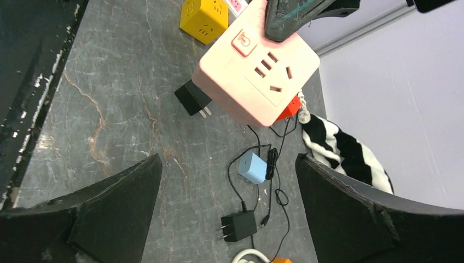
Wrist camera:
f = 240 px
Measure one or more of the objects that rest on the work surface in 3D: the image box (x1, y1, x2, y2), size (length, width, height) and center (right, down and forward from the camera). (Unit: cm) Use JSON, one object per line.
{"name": "black power adapter", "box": [221, 210, 257, 242], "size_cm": [4.8, 3.8, 2.7], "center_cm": [0.9, 14.0, 35.3]}

